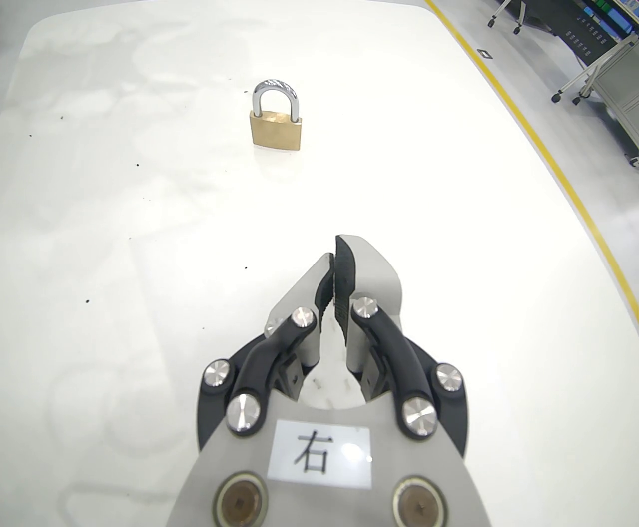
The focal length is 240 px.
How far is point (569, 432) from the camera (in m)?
0.171
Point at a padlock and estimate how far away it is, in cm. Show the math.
Location: (275, 128)
Edges: (273, 148), (278, 80)
Size in pixels = √((278 - 273)² + (148 - 80)²) = 68 px
Actual size ≈ 5.6 cm
Distance from the camera = focal length · actual size / size in pixels = 240 · 5.6 / 68 = 19.8 cm
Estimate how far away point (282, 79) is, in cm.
25.6
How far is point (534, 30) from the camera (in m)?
2.440
